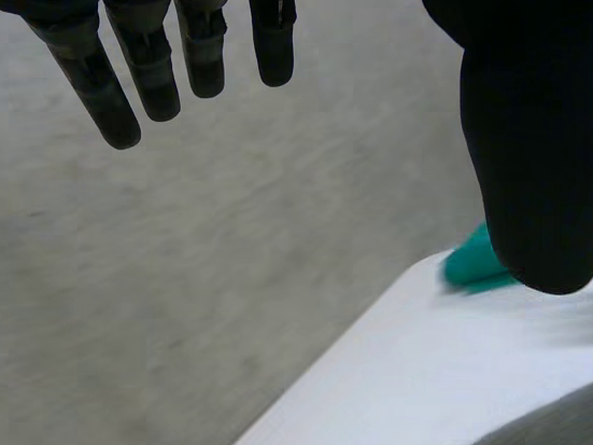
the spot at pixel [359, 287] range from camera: 82.4 cm
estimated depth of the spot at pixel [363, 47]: 106.7 cm
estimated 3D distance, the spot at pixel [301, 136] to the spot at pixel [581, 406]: 67.4 cm
